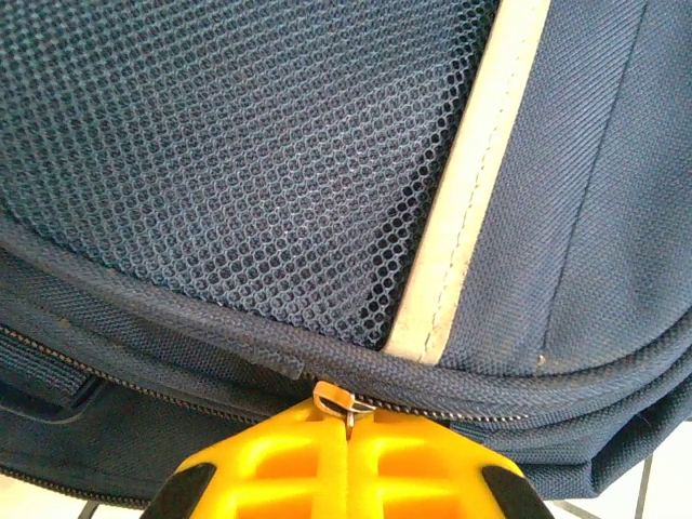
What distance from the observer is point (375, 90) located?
0.080 m

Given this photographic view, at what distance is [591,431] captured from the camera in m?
0.097

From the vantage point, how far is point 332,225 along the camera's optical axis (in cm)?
7.5

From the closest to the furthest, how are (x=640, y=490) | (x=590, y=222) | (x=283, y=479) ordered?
(x=283, y=479)
(x=590, y=222)
(x=640, y=490)

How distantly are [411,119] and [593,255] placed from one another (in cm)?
4.3

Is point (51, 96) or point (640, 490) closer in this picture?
point (51, 96)

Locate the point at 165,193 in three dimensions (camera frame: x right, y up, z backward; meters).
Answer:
(-0.031, 0.012, -0.073)

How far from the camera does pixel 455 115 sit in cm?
8.0

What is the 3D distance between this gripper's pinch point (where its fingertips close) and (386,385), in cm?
2.6

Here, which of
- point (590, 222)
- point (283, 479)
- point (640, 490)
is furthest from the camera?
point (640, 490)

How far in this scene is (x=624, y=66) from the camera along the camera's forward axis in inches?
3.31

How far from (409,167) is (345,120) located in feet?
0.047

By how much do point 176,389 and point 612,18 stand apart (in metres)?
0.115

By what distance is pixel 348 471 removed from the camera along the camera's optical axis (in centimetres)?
6.3

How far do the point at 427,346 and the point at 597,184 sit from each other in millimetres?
47

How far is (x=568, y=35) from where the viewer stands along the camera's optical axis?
8.2 cm

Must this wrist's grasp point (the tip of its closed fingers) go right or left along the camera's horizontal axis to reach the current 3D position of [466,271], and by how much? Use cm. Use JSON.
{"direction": "right", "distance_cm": 2.0}

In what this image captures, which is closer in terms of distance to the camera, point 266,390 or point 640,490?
point 266,390

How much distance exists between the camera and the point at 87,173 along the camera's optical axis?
0.235 ft

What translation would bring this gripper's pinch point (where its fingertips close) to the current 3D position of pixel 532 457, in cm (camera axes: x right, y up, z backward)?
(4.5, -1.4, -1.1)

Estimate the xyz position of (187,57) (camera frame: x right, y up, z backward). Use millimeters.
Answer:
(-28, 36, -75)

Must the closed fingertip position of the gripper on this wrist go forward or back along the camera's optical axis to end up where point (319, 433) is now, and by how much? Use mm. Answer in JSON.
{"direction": "back", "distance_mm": 20}

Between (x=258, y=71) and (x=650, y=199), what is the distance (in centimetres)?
8.1

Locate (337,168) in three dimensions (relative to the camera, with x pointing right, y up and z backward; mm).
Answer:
(-1, 17, -77)

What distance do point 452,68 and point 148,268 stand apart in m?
0.066

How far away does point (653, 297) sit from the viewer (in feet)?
0.269

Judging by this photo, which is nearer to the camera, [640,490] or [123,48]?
[123,48]
